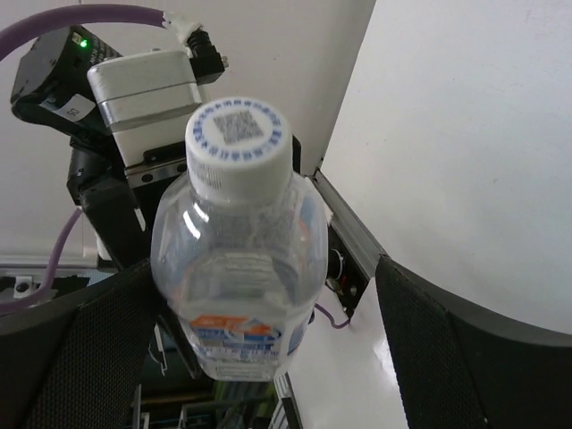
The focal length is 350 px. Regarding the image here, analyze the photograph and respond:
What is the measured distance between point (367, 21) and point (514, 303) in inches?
26.99

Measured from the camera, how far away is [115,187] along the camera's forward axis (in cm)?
18.2

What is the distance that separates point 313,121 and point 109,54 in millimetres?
736

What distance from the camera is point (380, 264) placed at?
145 millimetres

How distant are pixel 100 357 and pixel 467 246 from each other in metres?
0.473

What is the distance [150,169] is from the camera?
0.638ft

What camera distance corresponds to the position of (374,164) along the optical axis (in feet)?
2.214

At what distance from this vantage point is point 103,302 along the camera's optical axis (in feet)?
0.313

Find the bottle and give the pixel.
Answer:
(237, 259)

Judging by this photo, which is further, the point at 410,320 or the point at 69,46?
the point at 69,46

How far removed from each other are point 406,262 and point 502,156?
22.0cm

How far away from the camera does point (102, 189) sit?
0.600ft

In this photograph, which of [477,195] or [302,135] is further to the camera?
[302,135]

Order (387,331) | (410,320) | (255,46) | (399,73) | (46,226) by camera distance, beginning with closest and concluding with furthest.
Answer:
(410,320) < (387,331) < (399,73) < (255,46) < (46,226)

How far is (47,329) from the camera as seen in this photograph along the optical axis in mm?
74

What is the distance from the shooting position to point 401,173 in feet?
1.968

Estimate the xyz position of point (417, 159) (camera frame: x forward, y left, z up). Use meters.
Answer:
(0.564, -0.213, 0.098)

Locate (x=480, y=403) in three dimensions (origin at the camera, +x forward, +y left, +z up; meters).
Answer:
(0.070, -0.039, -0.037)
